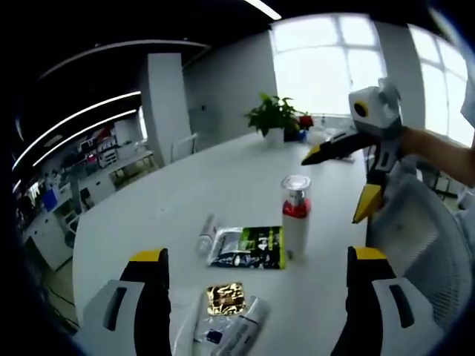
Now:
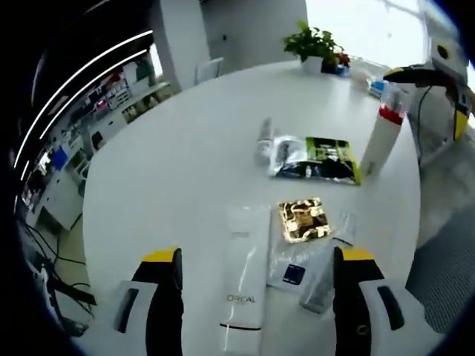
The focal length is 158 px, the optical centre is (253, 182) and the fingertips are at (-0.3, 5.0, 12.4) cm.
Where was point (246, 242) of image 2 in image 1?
[182, 312]
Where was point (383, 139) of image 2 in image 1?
[293, 231]
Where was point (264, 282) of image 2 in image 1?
[192, 337]
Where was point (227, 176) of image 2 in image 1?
[176, 263]
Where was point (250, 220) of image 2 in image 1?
[187, 297]
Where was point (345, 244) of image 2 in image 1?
[251, 322]
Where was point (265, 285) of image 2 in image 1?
[193, 340]
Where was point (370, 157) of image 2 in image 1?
[287, 247]
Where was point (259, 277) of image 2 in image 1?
[187, 333]
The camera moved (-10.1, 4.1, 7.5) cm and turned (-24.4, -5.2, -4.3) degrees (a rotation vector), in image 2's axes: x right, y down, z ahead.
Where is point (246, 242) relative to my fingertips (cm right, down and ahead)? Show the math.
In image 1: (182, 312)
Lens distortion: too large to triangulate
Depth by eye ≈ 18.5 cm
Right of the camera ≈ -0.8 cm
Down from the camera ≈ 7.4 cm
Offset = (right, down, depth) - fingertips = (-0.8, 7.4, 18.5) - (-0.3, 5.0, 12.4) = (-0.5, 2.4, 6.1) cm
Is that point where the fingertips would close? no
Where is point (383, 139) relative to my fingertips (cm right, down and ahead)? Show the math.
In image 1: (293, 231)
Lens distortion: too large to triangulate
Depth by eye ≈ 15.3 cm
Right of the camera ≈ 17.6 cm
Down from the camera ≈ -5.9 cm
Offset = (right, down, depth) - fingertips = (17.6, -5.9, 15.3) - (-0.3, 5.0, 12.4) = (17.9, -10.9, 2.9) cm
Is that point where the fingertips would close? no
